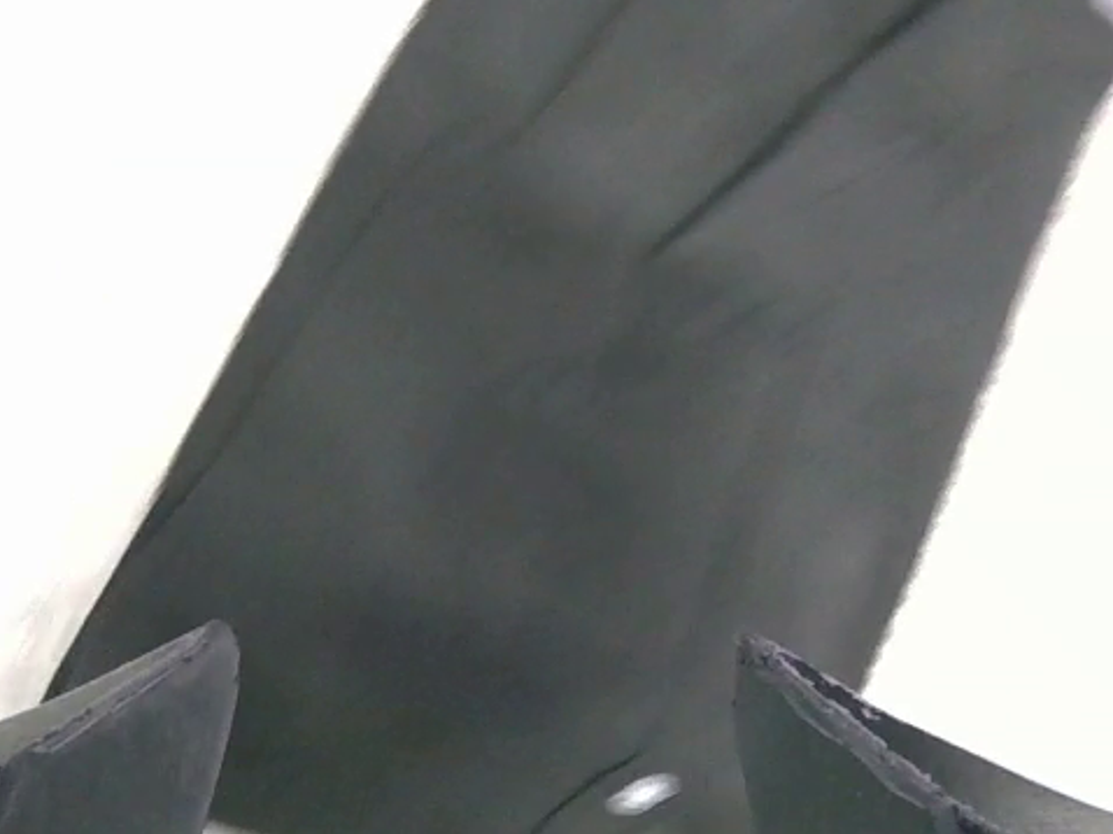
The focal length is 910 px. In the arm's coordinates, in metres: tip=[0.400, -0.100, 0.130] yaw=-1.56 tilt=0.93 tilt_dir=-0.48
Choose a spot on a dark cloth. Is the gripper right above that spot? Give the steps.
Dark cloth: at (597, 390)
Spot straight below the gripper: (280, 577)
Offset right in the image ≈ 0.099 m
Offset up in the image ≈ 0.053 m
Image right, in the arm's axes = (cos(yaw), sin(yaw)) = (cos(-1.56), sin(-1.56)) = (0.011, -1.000)
Image up, in the arm's axes = (-sin(yaw), cos(yaw)) = (1.000, 0.011)
Move = offset right × image right + offset up × image up = 0.099 × (0.011, -1.000) + 0.053 × (1.000, 0.011) = (0.054, -0.098) m
Goal = tip + move = (0.400, -0.100) + (0.054, -0.098) = (0.454, -0.198) m
Length of the move = √(0.054² + (-0.098)²) = 0.112 m
Lined up (within 0.02 m)? 0.112 ≥ 0.02, so no
